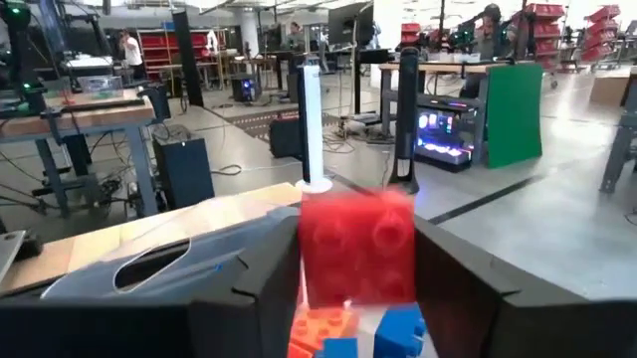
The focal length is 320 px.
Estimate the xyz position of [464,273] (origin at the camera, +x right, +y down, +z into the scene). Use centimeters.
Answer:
(3.2, 2.1, 7.0)

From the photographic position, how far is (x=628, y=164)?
2.479 meters

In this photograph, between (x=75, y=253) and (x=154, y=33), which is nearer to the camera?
(x=75, y=253)

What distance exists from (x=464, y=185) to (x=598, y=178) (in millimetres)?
985

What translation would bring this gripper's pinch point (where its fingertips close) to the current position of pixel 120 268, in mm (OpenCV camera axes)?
(-134, 39, 94)

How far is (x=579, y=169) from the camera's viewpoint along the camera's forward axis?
2509mm

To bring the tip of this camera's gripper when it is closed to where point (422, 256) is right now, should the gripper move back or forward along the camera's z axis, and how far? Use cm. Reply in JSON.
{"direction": "back", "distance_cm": 1.9}

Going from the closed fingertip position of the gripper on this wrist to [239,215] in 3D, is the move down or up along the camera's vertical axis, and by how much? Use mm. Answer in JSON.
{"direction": "down", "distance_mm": 28}

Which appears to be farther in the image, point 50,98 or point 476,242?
point 476,242

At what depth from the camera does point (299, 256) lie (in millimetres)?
97

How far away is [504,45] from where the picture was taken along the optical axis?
2.731m

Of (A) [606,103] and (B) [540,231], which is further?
(A) [606,103]

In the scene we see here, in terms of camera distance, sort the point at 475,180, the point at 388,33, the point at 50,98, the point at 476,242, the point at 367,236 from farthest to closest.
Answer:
the point at 388,33 > the point at 475,180 > the point at 476,242 > the point at 50,98 > the point at 367,236

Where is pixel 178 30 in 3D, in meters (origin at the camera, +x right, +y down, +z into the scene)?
(-1.917, -2.061, 4.490)

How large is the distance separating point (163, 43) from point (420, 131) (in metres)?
3.813

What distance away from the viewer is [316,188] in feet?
7.802

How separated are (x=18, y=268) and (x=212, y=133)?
3854mm

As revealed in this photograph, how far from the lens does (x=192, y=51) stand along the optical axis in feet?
15.223

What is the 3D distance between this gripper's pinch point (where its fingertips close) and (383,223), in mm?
20

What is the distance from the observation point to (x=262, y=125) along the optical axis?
404.4 centimetres

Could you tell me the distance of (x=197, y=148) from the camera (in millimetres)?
1839

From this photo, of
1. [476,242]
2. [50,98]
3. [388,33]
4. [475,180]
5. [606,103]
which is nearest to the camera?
[50,98]

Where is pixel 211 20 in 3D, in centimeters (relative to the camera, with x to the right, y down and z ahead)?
(-150.8, -227.5, 464.7)

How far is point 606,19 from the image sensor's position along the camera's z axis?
451.1 centimetres

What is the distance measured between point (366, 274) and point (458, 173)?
269.5cm

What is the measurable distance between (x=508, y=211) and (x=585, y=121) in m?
2.890

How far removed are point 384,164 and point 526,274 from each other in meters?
2.808
